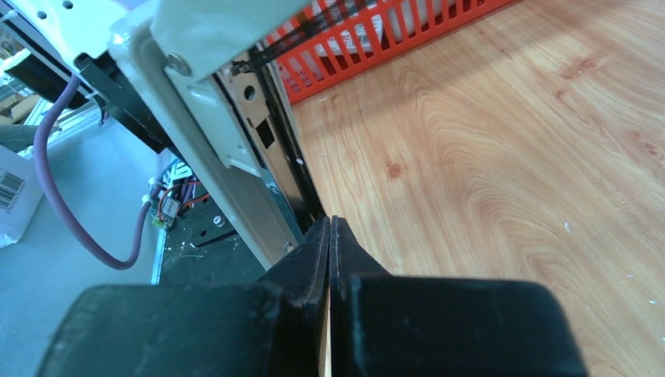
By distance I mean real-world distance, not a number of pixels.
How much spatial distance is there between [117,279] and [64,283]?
0.084m

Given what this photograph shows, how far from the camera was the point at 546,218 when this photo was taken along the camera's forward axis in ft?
0.704

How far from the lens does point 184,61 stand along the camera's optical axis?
9.4 cm

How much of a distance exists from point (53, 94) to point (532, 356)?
0.845 meters

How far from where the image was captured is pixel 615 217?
20.0 cm

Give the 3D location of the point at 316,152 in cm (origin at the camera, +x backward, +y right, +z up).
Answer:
(-33.2, -1.3, 3.3)

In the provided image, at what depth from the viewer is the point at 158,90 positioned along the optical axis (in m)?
0.103

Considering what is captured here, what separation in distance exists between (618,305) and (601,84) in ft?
0.554

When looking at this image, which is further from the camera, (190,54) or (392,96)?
(392,96)

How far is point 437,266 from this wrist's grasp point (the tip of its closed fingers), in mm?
114

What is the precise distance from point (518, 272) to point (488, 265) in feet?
0.057

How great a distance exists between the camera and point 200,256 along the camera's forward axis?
306 mm

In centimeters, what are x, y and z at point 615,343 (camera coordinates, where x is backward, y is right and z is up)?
(-16.9, 14.5, -7.9)

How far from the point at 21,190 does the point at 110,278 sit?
0.863 ft

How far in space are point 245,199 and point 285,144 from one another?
31 millimetres

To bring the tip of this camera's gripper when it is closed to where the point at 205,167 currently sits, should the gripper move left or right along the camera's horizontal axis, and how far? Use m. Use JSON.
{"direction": "left", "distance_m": 0.039}

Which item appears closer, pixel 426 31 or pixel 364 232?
pixel 364 232

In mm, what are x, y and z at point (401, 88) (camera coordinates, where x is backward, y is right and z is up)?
(-337, 73, 98)

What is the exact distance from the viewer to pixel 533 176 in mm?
233

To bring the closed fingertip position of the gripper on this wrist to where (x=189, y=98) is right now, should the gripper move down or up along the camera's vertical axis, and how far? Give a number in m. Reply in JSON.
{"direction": "up", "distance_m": 0.046}

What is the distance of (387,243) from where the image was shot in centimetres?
24.9

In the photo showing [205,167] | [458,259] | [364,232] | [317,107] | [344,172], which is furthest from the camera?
[317,107]

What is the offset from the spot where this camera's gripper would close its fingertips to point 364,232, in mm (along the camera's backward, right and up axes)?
(-112, 33, -18)

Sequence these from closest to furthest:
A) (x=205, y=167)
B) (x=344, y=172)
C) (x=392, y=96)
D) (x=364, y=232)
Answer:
(x=205, y=167)
(x=364, y=232)
(x=344, y=172)
(x=392, y=96)

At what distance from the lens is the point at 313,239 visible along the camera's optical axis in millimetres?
114

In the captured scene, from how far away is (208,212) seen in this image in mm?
330
